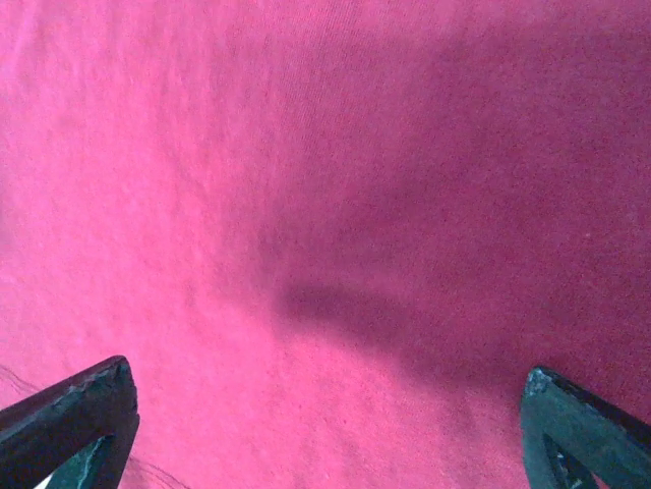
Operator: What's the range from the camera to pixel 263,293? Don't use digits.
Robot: five inches
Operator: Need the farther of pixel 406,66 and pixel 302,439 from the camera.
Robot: pixel 302,439
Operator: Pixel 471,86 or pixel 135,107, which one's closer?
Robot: pixel 471,86
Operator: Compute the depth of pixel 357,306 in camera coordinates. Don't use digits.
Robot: four inches
